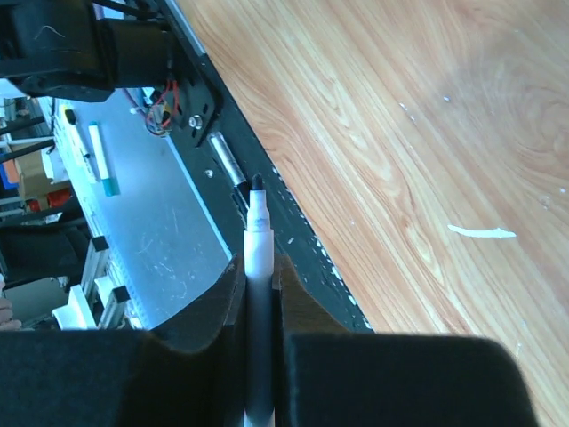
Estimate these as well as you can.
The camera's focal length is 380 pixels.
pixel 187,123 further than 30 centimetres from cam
yes
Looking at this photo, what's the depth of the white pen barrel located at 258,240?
11.3 centimetres
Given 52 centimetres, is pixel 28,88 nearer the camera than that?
yes
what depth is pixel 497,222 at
19.7 centimetres
